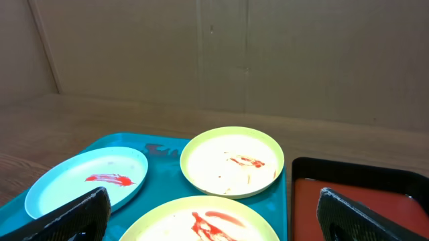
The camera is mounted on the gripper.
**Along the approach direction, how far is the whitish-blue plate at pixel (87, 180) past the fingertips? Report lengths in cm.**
23.6 centimeters

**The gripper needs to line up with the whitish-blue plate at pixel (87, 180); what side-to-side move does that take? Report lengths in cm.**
Left: 22.8 centimeters

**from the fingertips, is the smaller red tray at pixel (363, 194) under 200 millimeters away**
No

